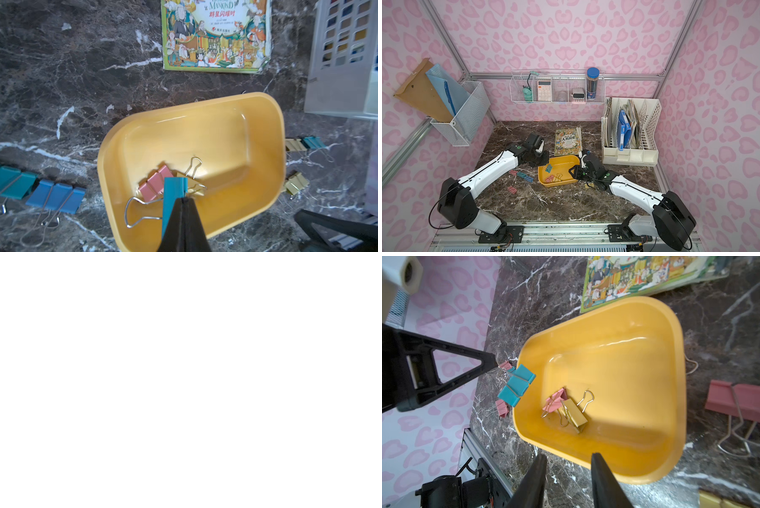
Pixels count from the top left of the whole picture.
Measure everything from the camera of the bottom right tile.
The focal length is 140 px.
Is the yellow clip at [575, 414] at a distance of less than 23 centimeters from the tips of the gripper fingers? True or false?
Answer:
true
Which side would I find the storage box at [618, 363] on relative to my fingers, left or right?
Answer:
The answer is right.
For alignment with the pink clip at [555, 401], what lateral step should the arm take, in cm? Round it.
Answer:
About 2 centimeters to the left, I think.
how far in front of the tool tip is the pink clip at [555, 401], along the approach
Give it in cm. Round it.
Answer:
It's 15 centimeters.
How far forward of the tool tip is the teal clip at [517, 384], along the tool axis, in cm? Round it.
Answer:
10 centimeters or so.
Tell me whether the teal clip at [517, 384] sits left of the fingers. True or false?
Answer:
true
